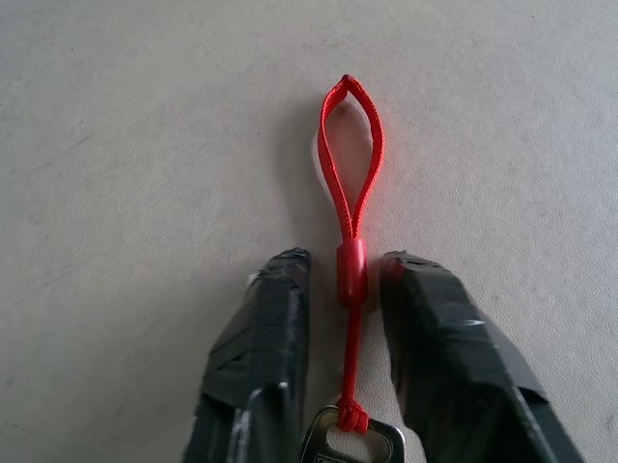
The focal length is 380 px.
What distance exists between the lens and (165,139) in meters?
0.120

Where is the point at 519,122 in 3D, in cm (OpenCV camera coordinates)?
(6.9, -3.5, 12.0)

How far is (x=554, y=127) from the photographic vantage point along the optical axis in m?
0.119

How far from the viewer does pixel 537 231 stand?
0.106 m

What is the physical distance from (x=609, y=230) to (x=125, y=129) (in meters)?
0.148

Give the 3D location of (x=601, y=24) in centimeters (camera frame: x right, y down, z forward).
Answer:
(10.7, -7.4, 13.5)

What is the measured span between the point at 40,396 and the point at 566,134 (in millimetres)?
163

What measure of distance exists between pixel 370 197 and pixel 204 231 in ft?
0.158

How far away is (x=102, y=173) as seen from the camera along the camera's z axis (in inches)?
4.56

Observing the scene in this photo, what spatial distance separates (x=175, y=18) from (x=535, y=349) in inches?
6.24

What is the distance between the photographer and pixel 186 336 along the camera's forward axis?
0.313 feet

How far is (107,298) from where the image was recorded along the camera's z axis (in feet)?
0.328

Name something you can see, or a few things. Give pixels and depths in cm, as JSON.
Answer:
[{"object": "red keychain", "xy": [350, 193], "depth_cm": 11.2}]

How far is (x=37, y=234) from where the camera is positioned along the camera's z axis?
108 mm

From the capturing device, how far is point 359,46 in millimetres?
132

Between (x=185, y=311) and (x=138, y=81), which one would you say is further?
(x=138, y=81)

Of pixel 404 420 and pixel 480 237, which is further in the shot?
pixel 480 237

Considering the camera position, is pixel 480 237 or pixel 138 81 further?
pixel 138 81
